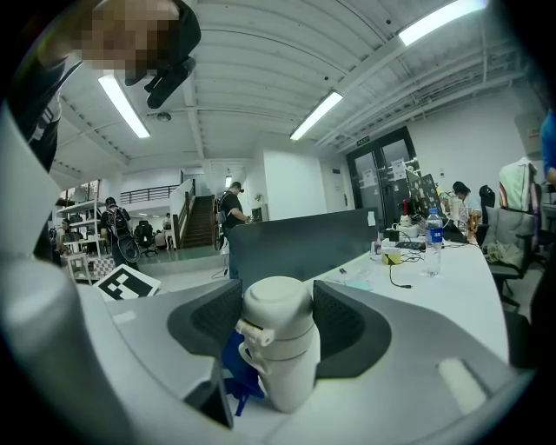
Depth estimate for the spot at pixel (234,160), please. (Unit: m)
3.22 meters

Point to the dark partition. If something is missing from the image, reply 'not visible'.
(301,243)

